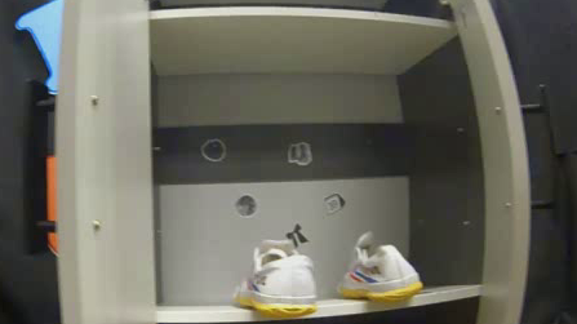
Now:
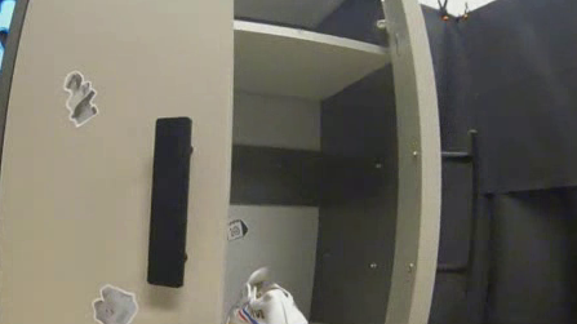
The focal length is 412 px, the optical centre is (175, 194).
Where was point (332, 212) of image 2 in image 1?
[419, 180]
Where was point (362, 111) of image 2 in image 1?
[437, 81]
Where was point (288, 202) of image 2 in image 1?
[379, 173]
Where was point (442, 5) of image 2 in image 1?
out of view
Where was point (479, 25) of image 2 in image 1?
out of view
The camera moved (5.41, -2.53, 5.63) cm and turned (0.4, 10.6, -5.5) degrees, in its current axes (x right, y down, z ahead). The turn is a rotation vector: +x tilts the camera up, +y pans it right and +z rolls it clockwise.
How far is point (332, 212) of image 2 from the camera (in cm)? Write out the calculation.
Match in image 1: (419, 180)
Lens distortion: too large to triangulate
Estimated depth ≈ 67.1 cm
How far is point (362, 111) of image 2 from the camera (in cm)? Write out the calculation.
Match in image 1: (437, 81)
Lens distortion: too large to triangulate
Estimated depth ≈ 58.0 cm
